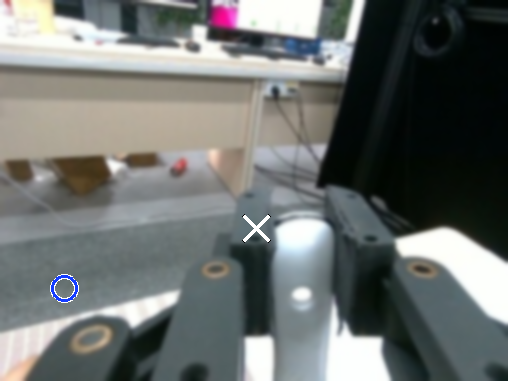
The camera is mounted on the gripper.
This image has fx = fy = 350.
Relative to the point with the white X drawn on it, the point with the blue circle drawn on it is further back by 1.2 metres.
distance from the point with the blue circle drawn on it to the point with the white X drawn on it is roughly 1.4 metres
